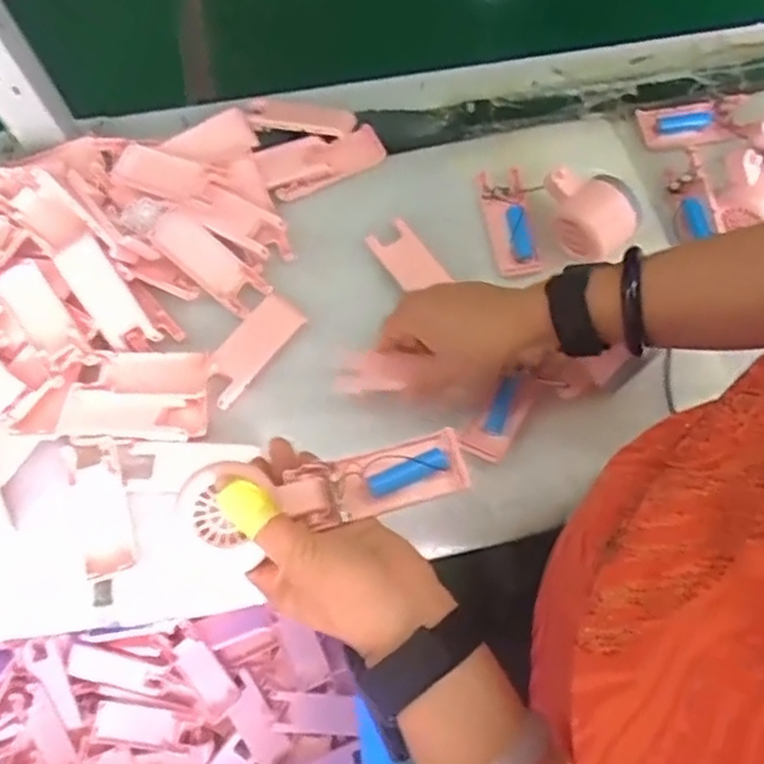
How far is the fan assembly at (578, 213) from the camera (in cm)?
61.5
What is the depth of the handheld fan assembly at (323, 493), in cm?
42.3
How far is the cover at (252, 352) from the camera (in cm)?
60.7
